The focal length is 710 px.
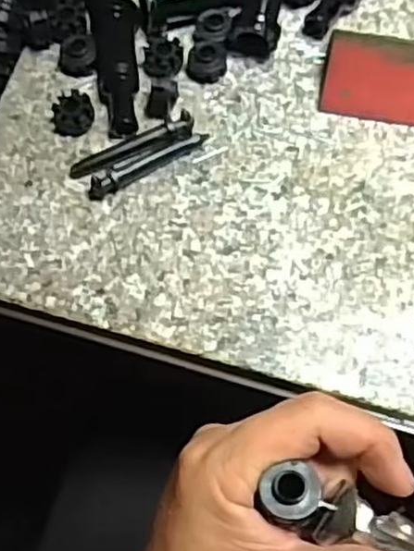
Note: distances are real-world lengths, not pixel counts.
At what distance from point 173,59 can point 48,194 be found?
0.297 feet

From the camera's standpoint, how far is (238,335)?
1.000 ft

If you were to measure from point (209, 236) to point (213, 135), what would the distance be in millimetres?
55

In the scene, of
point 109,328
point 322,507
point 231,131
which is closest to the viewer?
point 322,507

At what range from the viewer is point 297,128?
35.1cm

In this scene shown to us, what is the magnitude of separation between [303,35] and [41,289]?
0.187m

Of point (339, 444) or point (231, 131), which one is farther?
point (231, 131)

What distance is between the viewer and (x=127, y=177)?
332mm

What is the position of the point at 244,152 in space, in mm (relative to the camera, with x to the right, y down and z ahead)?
(18, -58, 346)

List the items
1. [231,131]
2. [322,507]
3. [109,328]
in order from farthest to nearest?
[231,131], [109,328], [322,507]

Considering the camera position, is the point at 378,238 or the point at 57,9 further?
the point at 57,9

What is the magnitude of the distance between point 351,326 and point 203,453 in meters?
0.116

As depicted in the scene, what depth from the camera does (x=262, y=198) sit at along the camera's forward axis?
0.335 metres

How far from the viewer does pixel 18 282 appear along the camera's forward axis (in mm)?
316

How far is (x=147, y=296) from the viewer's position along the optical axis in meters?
0.313

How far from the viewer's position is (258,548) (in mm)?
205

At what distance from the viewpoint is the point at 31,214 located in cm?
33.1

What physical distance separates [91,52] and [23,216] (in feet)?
0.302

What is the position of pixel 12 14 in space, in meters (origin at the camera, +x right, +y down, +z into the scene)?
(-0.097, -0.129, 0.365)

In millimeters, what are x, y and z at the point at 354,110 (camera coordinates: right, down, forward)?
(70, -78, 353)

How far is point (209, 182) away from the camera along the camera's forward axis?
338mm

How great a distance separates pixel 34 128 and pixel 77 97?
0.027 m

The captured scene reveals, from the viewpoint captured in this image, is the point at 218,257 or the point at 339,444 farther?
the point at 218,257
